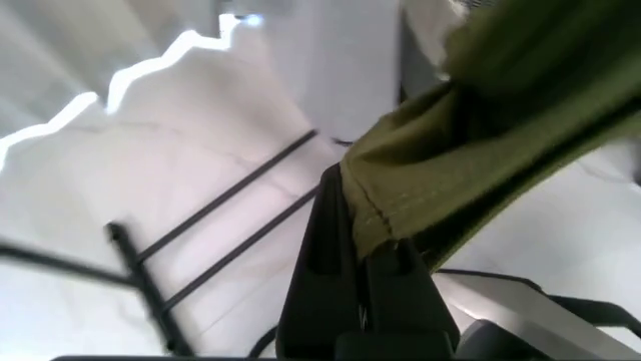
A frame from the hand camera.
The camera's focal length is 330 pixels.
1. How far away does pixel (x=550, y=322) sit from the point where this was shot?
445 mm, roughly.
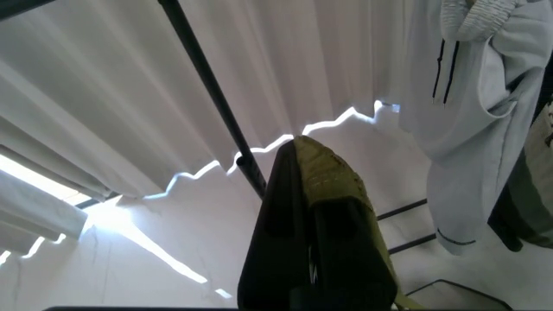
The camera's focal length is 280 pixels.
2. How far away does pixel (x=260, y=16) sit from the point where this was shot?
1059 mm, roughly.
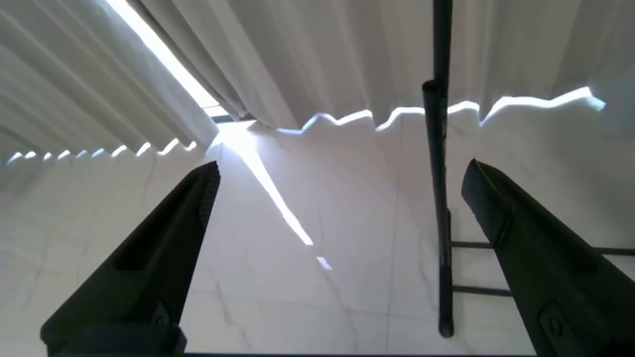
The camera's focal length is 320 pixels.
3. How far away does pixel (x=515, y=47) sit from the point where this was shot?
1090 mm, roughly.
